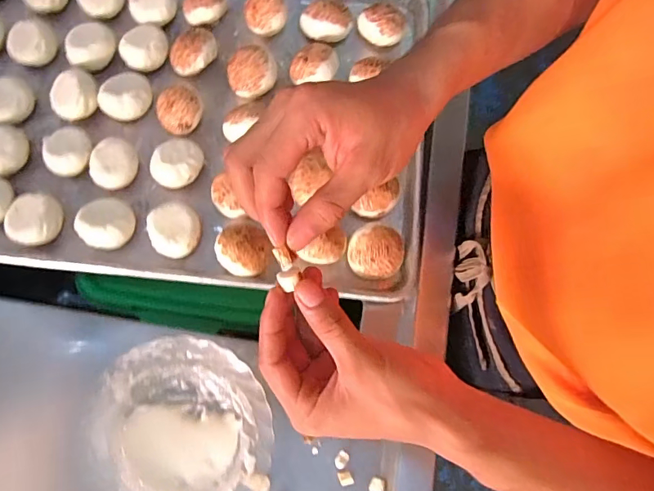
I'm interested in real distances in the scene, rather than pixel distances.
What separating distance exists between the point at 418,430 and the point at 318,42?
479 mm

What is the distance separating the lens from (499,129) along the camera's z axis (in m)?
0.38

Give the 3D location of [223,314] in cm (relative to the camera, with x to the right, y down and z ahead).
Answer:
(-12.9, 8.5, 55.7)

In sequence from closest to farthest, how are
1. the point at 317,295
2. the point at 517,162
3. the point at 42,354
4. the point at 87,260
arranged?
the point at 317,295, the point at 517,162, the point at 87,260, the point at 42,354

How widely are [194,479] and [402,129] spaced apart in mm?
395

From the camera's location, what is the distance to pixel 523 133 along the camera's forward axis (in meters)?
0.35

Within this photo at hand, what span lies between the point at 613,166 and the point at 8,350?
76.6 centimetres

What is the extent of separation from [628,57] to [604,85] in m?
0.02

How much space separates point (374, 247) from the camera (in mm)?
486

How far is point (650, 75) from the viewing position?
25.5cm

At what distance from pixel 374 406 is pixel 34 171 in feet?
1.61

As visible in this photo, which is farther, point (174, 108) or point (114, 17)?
point (114, 17)

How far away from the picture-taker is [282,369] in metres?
0.27

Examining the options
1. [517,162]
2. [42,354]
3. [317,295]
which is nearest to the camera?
[317,295]

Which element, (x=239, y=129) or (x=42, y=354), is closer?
(x=239, y=129)

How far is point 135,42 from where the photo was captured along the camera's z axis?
0.56 meters

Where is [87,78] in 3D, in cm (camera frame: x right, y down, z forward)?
(-28.3, -19.7, 53.2)

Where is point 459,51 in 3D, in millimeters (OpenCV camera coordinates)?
(78, -115, 285)

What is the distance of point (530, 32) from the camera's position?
329mm

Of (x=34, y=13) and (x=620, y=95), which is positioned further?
(x=34, y=13)

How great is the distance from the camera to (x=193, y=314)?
557 mm

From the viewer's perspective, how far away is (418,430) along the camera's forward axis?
0.26 metres

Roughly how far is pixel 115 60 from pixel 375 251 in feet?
1.28
